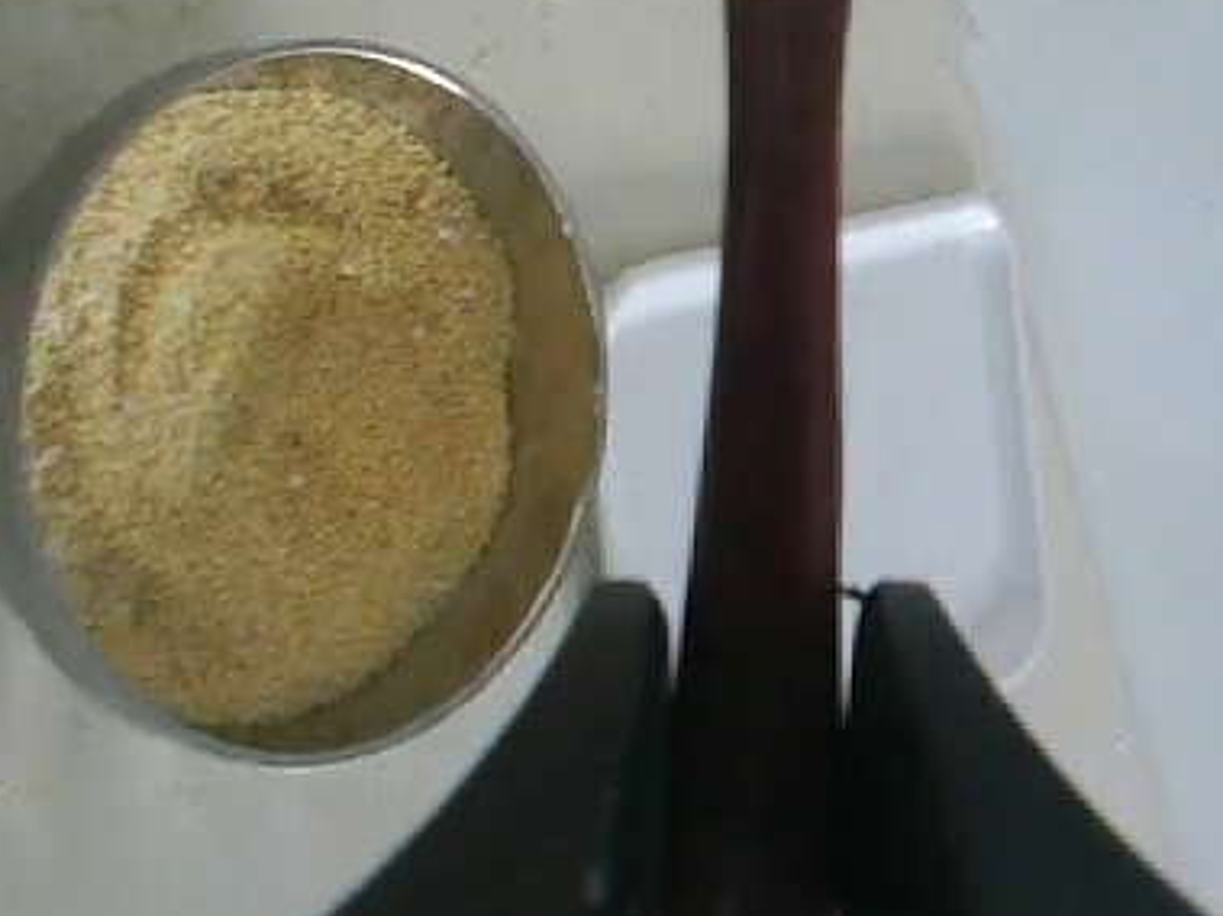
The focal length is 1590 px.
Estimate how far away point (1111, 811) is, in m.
0.730
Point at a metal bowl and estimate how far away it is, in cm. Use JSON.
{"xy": [475, 630], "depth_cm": 33.9}
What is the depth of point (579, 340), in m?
0.356
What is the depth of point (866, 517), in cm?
56.8
